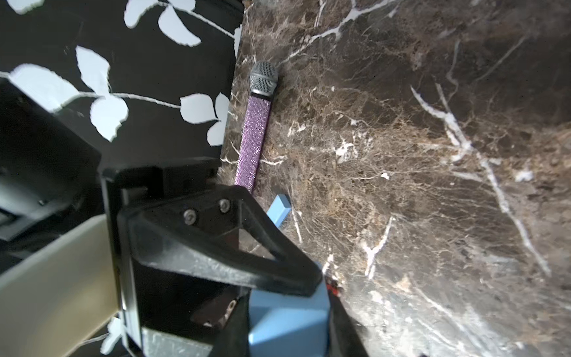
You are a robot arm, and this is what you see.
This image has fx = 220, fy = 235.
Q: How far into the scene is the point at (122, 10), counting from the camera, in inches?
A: 17.9
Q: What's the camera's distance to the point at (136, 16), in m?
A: 0.467
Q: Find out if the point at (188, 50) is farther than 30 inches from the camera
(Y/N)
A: N
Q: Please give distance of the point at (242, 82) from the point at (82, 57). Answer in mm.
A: 316
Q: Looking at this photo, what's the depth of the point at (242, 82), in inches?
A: 20.5
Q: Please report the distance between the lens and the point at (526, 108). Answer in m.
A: 0.157
